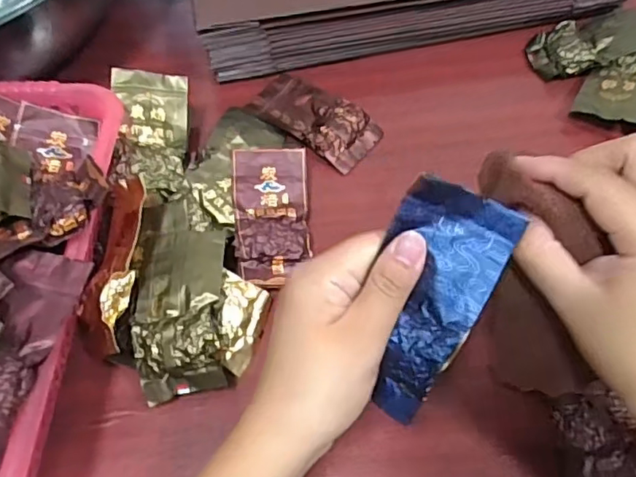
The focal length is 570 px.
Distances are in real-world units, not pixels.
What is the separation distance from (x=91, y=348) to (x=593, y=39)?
487 mm

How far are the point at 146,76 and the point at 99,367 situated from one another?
22.6 centimetres

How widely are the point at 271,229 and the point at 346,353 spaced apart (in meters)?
0.172

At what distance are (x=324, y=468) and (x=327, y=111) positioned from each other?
0.284 meters

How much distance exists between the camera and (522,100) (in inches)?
19.94

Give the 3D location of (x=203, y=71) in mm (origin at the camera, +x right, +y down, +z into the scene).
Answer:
(-108, -157, 538)

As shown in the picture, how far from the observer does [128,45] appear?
57.5cm

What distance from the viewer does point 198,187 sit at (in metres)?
0.422

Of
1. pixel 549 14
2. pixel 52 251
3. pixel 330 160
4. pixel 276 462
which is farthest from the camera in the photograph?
pixel 549 14

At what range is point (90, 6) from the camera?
0.546 m

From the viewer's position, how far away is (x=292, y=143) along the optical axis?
1.585 ft

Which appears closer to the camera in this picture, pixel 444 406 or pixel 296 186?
pixel 444 406

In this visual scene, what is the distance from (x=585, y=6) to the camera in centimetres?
52.9

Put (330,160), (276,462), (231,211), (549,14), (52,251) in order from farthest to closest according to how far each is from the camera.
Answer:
(549,14) → (330,160) → (231,211) → (52,251) → (276,462)

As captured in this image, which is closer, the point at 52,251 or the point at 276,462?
the point at 276,462

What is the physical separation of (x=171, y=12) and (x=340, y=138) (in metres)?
0.267

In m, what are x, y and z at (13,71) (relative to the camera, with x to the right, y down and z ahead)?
(-0.272, -0.150, 0.510)

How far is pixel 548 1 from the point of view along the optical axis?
521 mm

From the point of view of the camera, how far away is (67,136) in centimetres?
40.7

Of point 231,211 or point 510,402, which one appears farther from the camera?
point 231,211

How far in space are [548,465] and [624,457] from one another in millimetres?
45

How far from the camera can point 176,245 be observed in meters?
0.388

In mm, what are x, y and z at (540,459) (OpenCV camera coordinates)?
(131, 130, 336)
